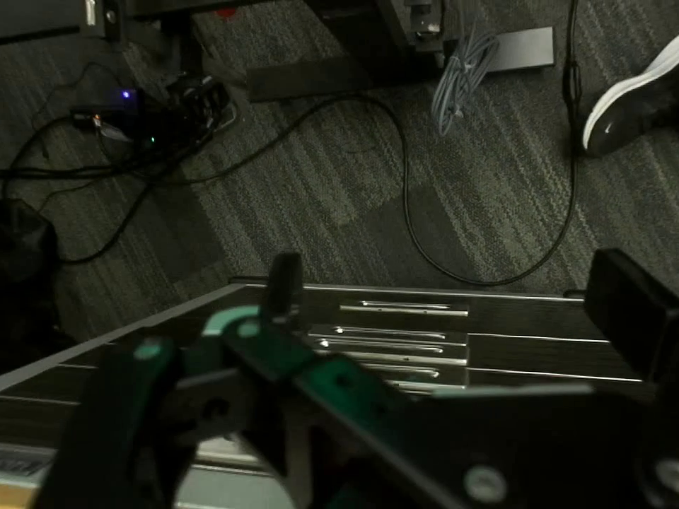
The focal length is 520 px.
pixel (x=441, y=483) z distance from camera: 6.7cm
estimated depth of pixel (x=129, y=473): 7.8cm
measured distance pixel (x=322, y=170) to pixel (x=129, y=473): 118.9cm
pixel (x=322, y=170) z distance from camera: 124.4cm
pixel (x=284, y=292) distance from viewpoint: 13.4cm
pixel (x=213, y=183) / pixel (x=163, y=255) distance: 24.2cm
